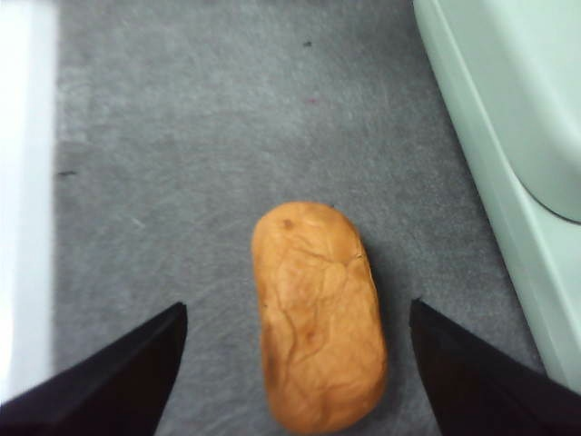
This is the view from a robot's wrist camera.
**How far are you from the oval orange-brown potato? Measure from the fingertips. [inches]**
roughly 1.1 inches

